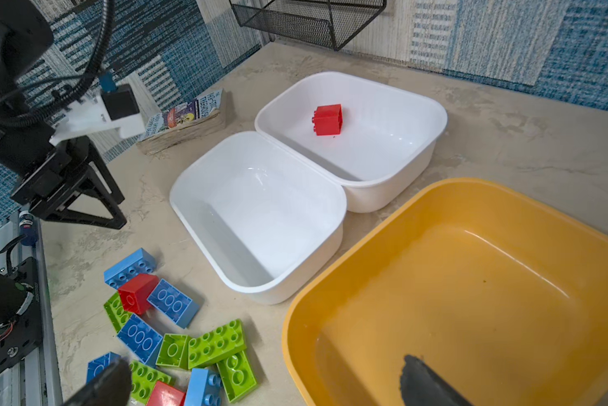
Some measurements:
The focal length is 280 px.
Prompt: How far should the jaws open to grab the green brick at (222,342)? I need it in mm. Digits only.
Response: 32

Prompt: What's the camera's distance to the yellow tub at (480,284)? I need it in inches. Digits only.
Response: 10.5

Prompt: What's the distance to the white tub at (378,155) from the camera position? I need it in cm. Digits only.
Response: 39.9

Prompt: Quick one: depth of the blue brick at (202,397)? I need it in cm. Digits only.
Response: 26.3

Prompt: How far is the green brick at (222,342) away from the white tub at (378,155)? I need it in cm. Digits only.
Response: 31.2

